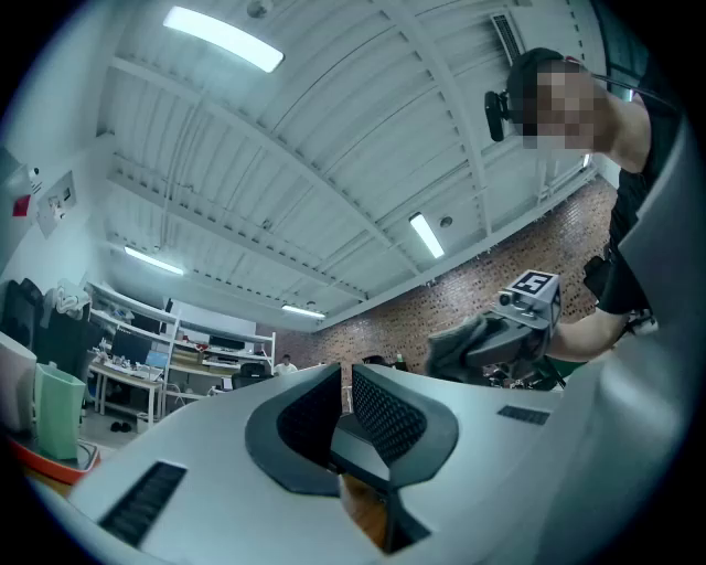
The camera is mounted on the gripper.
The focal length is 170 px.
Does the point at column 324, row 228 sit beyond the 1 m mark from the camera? yep
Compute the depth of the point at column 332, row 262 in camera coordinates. 3.28 m
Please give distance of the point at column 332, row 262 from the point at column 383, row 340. 2.19 m
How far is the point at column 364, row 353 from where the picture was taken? 3.98 m
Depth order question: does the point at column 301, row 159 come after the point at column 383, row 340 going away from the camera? nope
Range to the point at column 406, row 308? 3.76 m
